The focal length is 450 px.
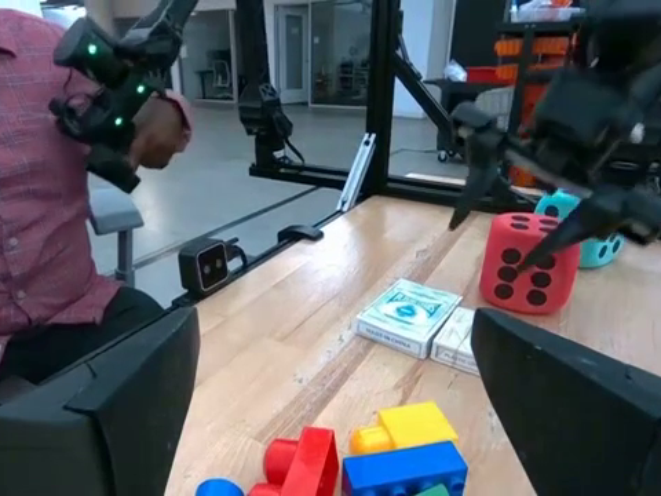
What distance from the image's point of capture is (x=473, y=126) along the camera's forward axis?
38.2 cm

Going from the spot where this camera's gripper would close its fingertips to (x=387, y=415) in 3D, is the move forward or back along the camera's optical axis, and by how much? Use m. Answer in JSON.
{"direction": "forward", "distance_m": 0.161}

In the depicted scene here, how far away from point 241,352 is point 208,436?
0.09 m

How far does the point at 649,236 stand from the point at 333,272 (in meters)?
0.29

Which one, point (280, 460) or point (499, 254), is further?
point (499, 254)

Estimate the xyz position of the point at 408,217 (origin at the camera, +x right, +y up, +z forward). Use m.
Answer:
(0.120, 0.048, 0.710)

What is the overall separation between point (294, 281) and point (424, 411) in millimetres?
246

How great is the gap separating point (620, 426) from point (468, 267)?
0.49 m

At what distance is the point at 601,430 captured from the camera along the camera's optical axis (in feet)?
0.23

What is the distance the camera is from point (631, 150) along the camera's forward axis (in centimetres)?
63.5

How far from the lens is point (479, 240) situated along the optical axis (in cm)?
62.4

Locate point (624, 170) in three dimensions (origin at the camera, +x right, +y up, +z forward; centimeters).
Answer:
(40.0, 10.6, 63.9)

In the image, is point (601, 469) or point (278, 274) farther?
point (278, 274)

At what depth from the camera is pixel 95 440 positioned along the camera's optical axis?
59 millimetres

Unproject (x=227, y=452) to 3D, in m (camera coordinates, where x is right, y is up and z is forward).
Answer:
(-0.065, -0.129, 0.277)

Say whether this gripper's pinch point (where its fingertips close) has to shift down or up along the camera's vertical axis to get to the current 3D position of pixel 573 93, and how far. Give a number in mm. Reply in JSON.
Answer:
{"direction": "up", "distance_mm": 127}

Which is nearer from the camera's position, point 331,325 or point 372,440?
point 372,440

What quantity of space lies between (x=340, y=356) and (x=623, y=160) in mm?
526

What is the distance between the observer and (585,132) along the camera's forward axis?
1.057 ft

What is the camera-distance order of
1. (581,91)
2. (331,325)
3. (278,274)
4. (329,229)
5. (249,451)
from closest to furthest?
1. (249,451)
2. (581,91)
3. (331,325)
4. (278,274)
5. (329,229)

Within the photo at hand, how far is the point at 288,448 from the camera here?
244 mm

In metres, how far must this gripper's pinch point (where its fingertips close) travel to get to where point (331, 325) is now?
0.31

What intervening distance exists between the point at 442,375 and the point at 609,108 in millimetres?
223

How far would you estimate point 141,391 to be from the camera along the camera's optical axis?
0.07m

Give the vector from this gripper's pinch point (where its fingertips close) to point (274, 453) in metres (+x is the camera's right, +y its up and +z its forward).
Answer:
(-0.033, -0.095, 0.133)

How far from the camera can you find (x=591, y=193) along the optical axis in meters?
0.36

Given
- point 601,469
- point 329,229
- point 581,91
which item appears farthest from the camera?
point 329,229
